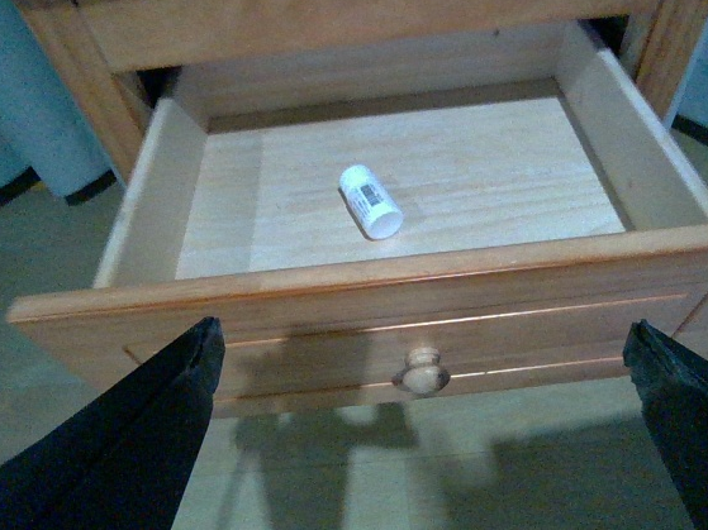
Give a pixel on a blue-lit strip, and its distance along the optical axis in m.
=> No blue-lit strip in view, so I can't say.
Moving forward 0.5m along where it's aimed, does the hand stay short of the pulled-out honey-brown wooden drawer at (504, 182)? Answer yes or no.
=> no
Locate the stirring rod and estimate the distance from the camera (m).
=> I can't find the stirring rod in this picture.
